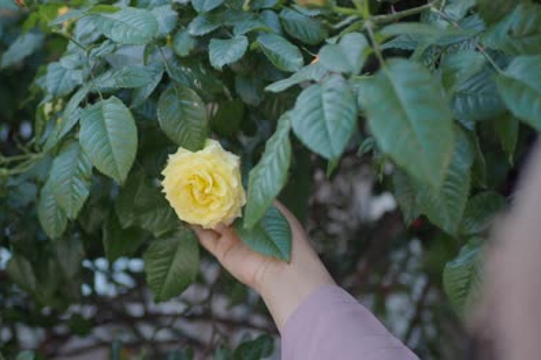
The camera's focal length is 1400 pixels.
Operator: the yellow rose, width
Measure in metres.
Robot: About 0.068 metres.
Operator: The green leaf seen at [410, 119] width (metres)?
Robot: About 0.048 metres.
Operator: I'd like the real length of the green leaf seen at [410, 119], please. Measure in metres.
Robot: About 0.080 metres.
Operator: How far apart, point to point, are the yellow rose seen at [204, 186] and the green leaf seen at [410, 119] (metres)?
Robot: About 0.272 metres.
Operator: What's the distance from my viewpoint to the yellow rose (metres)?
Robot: About 1.086 metres.
